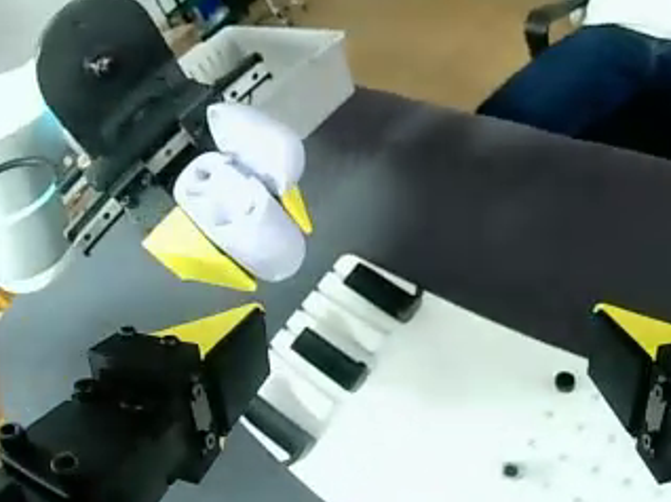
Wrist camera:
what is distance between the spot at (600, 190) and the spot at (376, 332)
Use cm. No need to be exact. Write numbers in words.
Twenty centimetres.
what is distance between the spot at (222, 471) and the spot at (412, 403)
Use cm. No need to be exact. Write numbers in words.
Sixteen centimetres.
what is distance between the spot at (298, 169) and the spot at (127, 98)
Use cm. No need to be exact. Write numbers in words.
Thirteen centimetres.
